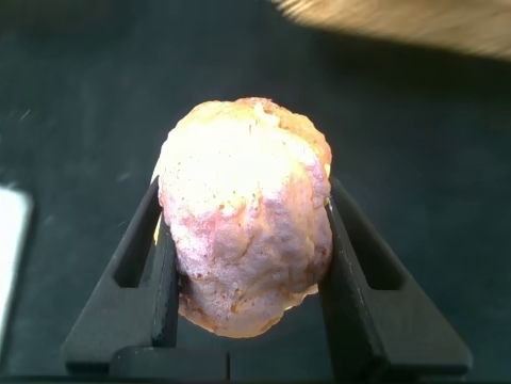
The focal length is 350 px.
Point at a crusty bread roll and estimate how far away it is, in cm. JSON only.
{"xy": [245, 161], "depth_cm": 8.9}
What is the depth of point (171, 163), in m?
0.095
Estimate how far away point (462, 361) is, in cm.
6.5
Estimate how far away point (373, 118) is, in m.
0.190
